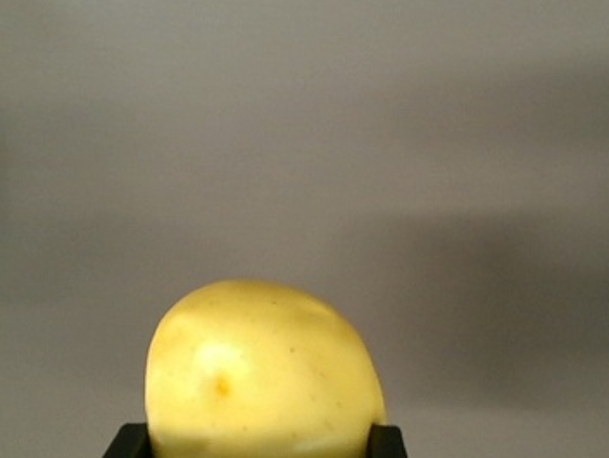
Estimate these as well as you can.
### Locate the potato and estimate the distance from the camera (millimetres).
(257, 405), 141 millimetres

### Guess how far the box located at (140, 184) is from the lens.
This photo doesn't show any box.

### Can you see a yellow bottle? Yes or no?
no

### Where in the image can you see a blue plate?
The camera can't see the blue plate from here.

